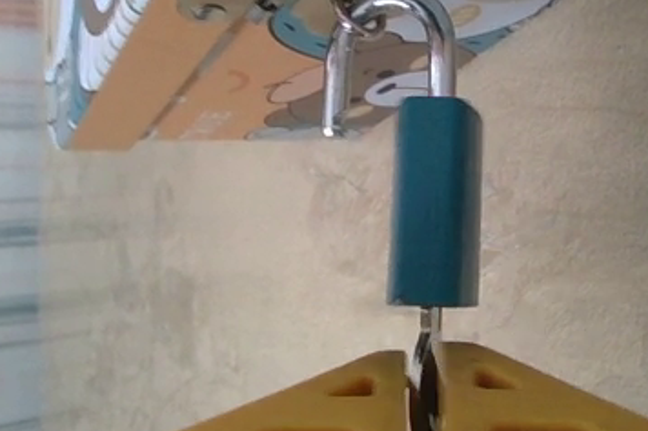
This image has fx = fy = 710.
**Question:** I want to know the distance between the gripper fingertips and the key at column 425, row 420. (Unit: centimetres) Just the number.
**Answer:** 0.4

